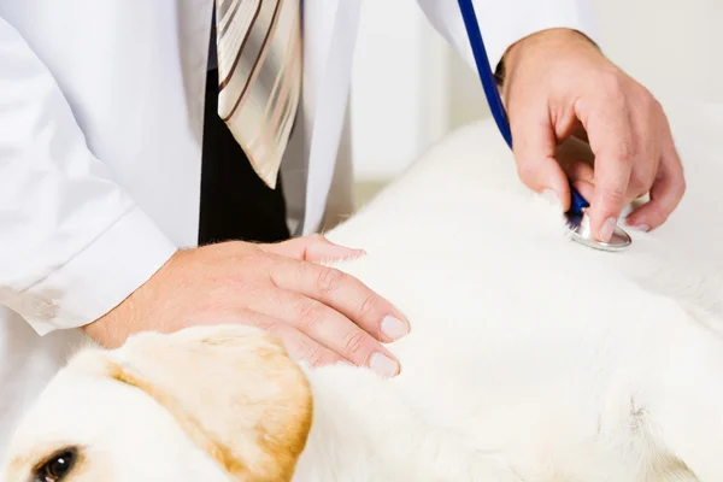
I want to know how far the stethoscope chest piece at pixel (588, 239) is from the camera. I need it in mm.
about 747 mm
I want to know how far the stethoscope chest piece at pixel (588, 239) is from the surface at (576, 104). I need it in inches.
about 4.3 in
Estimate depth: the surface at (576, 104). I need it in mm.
about 804 mm
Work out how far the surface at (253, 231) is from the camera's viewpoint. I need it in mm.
about 1065 mm
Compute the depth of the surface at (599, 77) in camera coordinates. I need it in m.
about 0.800 m
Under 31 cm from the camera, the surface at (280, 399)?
no
